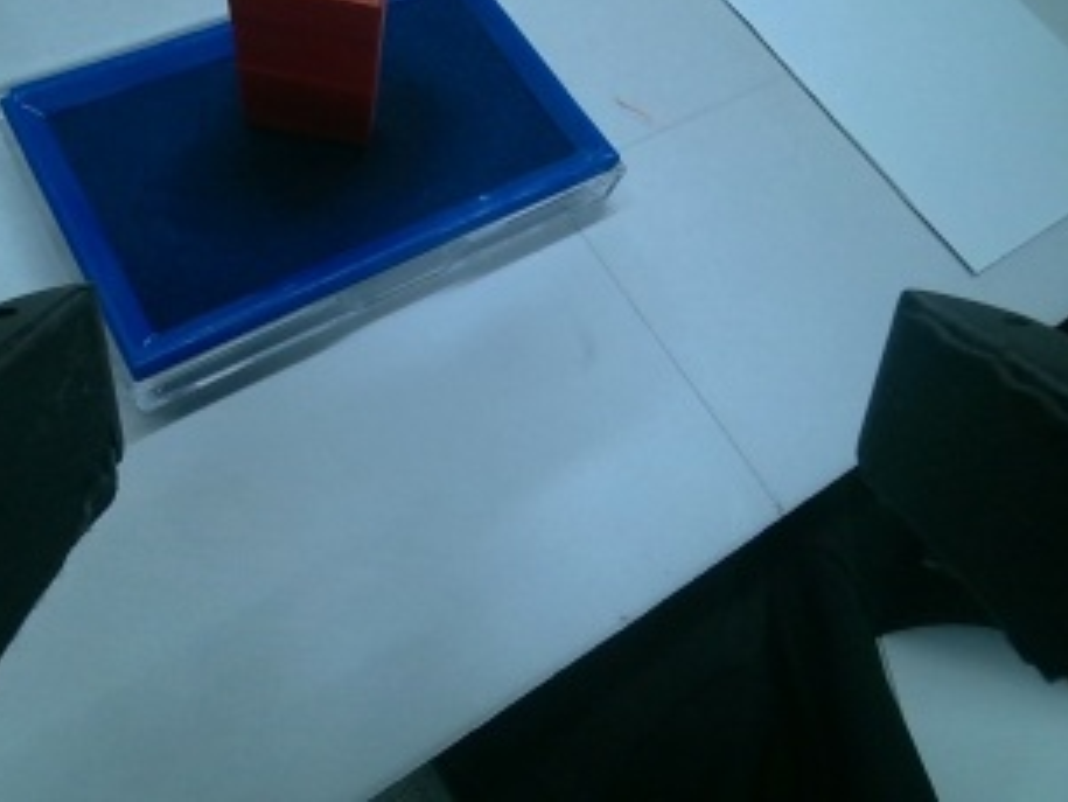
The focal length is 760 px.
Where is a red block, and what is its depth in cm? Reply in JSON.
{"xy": [306, 5], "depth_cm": 15.3}
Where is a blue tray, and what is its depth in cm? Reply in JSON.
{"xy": [229, 218], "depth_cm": 17.9}
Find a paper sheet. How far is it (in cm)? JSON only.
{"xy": [1003, 134], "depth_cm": 24.5}
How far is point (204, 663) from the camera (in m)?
0.154
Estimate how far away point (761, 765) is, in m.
0.181
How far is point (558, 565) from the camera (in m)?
0.172
